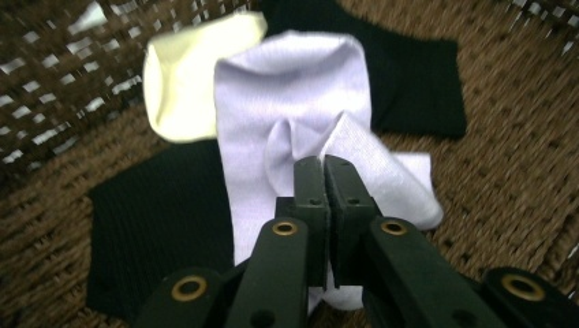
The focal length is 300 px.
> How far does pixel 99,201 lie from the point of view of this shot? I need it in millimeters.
Approximately 156 mm.
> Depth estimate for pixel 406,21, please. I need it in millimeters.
Approximately 221 mm.
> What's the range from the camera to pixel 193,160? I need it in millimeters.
Approximately 166 mm.
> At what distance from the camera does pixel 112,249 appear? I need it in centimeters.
Approximately 14.9 cm.
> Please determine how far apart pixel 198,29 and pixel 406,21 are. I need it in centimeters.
Approximately 15.1 cm.
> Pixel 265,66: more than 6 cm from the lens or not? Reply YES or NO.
YES.
